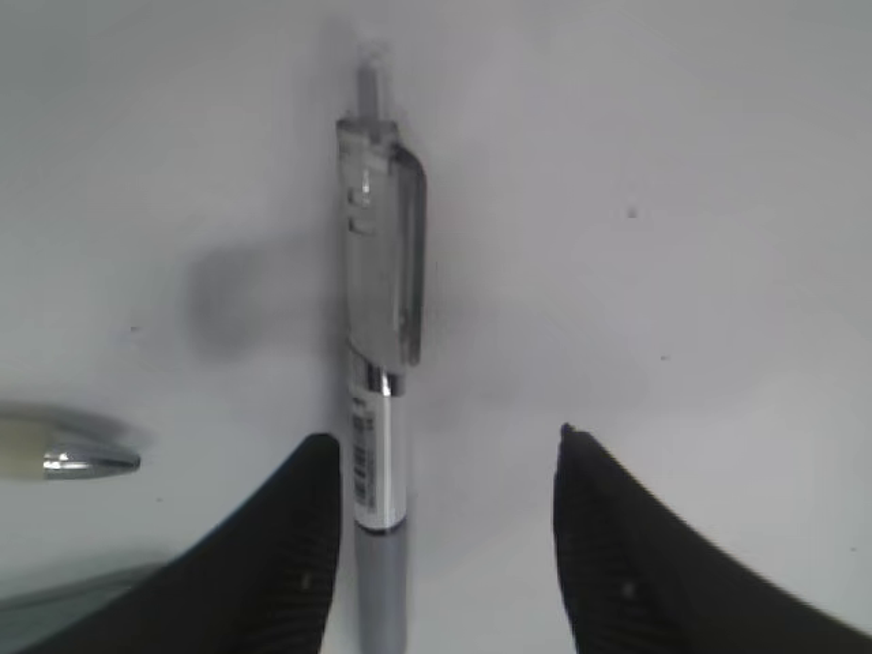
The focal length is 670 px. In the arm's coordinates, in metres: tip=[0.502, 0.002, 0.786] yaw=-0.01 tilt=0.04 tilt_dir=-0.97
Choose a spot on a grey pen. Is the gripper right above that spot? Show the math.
Grey pen: at (375, 410)
Where the gripper would land: (446, 407)
Error right in the picture: about -0.014 m
Error up in the picture: about 0.004 m
Picture right, in the arm's axes = (cos(yaw), sin(yaw)) = (cos(-0.01), sin(-0.01)) = (1.000, -0.010)
Picture up, in the arm's axes = (-sin(yaw), cos(yaw)) = (0.010, 1.000)
Move = error right * picture right + error up * picture up = -0.014 * (1.000, -0.010) + 0.004 * (0.010, 1.000) = (-0.014, 0.004) m
Target = tip + move = (0.502, 0.002) + (-0.014, 0.004) = (0.488, 0.006) m
Length of the move = sqrt((-0.014)^2 + 0.004^2) = 0.015 m
Lined up (within 0.02 m)? 0.015 < 0.02, so yes
